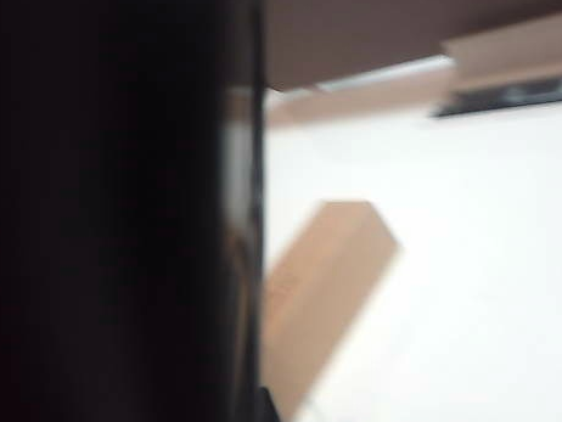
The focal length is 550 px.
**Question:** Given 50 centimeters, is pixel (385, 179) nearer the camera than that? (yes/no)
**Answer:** no

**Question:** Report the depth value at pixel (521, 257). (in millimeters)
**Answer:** 462 millimeters

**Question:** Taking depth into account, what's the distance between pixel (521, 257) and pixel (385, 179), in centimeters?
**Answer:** 23.6 centimeters

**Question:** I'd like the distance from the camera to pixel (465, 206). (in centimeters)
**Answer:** 55.3 centimeters

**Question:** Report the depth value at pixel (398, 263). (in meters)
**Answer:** 0.539 meters

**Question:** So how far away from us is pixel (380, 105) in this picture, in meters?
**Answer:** 0.849 meters

